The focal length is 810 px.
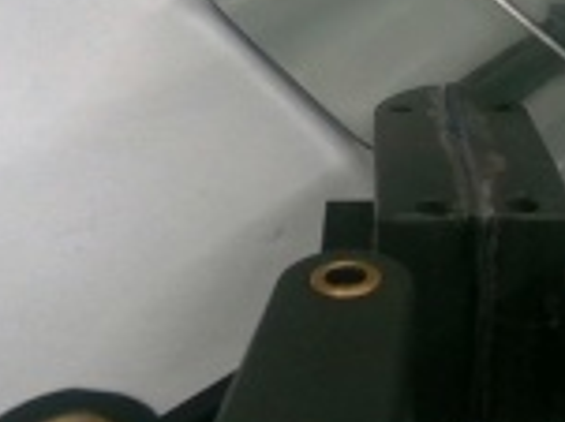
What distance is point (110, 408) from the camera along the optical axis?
0.066 m

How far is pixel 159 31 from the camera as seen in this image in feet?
0.460

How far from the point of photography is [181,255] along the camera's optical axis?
118mm

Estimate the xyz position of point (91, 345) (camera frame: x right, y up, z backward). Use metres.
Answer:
(-0.024, -0.018, -0.111)

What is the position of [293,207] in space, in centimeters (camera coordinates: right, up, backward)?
(0.2, 0.1, -12.4)

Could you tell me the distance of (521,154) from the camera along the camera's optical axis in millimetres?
92

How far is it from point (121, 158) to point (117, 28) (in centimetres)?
2.7

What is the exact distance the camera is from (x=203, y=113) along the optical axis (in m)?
0.132

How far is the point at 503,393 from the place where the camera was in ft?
0.271

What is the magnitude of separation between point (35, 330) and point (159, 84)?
0.147ft

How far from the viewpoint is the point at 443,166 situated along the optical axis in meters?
0.091

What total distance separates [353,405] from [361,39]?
0.285 feet

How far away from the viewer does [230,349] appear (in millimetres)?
111

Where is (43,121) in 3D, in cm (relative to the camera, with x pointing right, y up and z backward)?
(-3.5, 1.4, -12.9)

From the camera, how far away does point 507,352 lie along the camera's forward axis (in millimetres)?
82
